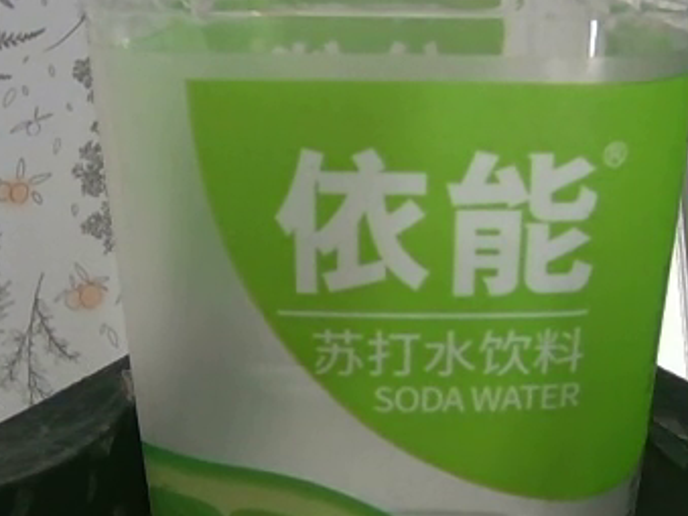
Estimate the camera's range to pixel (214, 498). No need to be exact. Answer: Depth: 0.07 meters.
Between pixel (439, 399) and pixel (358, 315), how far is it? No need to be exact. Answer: Estimated: 0.01 meters.
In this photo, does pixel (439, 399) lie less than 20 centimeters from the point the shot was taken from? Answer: Yes.
